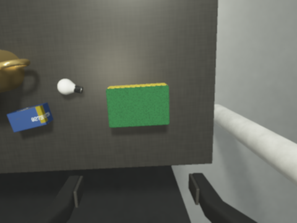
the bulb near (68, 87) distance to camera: 362 millimetres.
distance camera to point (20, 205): 798 millimetres.
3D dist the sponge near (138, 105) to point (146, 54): 99 millimetres.
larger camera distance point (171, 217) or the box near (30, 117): Point (171, 217).
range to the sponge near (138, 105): 364 millimetres.
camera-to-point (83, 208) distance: 784 millimetres.
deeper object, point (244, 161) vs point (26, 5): Point (244, 161).
